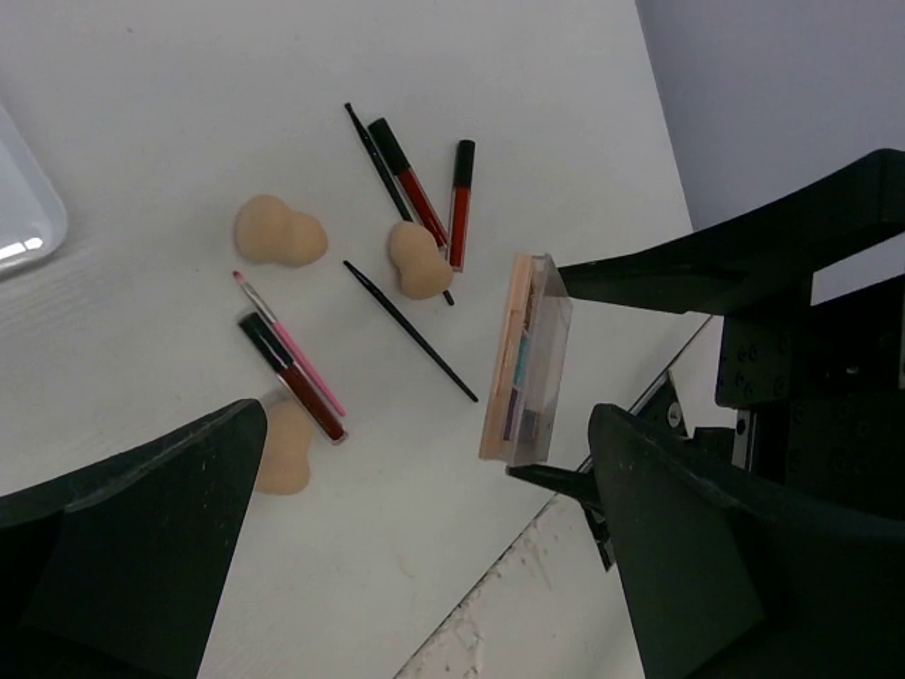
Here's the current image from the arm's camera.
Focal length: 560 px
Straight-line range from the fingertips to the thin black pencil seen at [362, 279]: 0.245m.
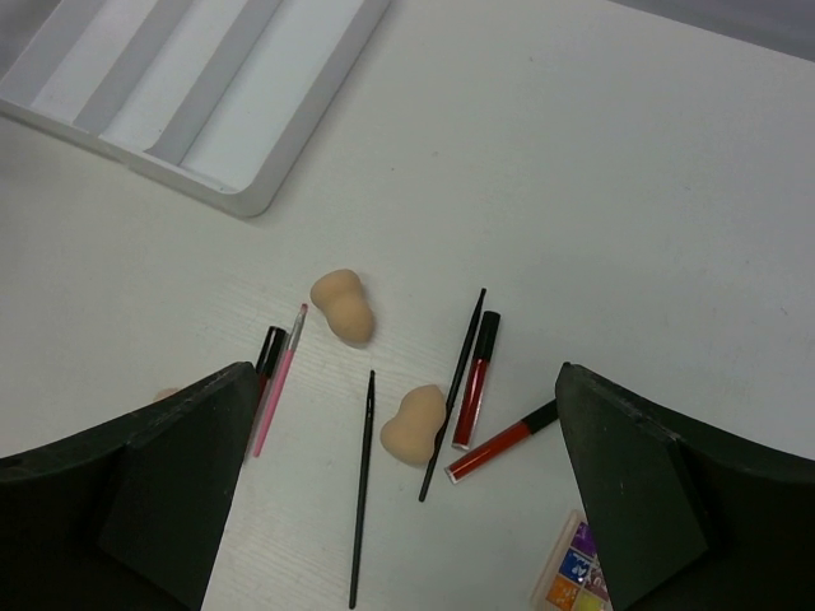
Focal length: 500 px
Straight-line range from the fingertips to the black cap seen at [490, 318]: 0.233m.
